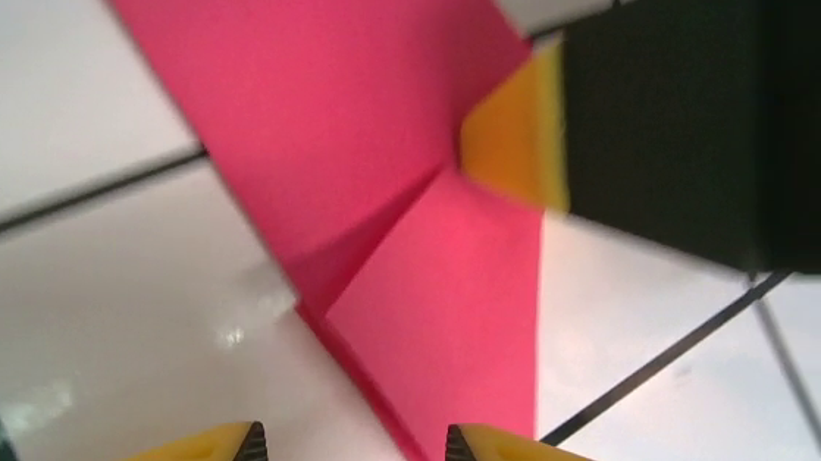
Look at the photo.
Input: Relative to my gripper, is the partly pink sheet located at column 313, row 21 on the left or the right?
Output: Left.
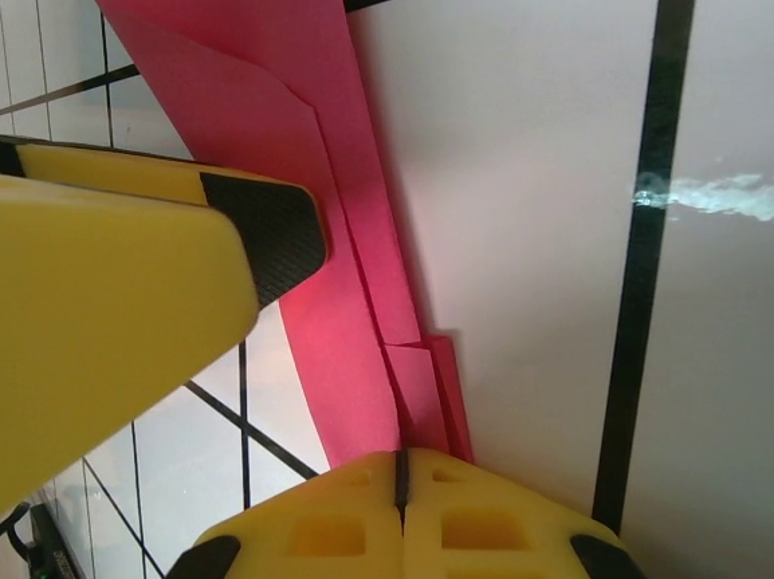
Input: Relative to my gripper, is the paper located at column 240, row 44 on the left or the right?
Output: Left.
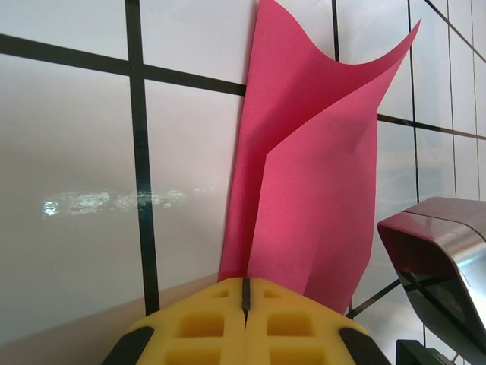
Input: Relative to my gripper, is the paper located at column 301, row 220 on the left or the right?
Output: Right.
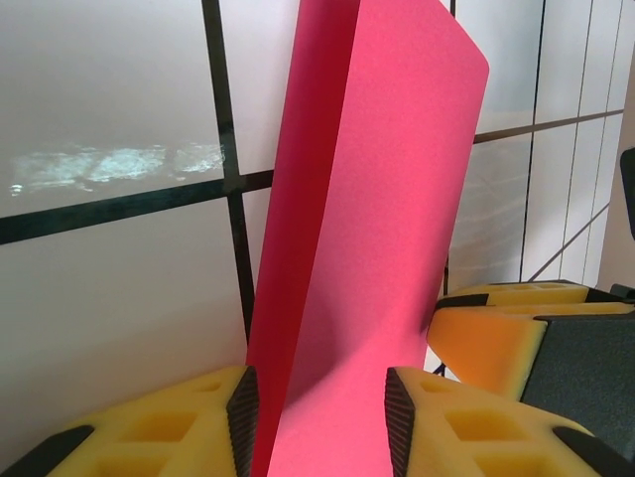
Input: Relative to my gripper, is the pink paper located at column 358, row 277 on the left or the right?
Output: Right.
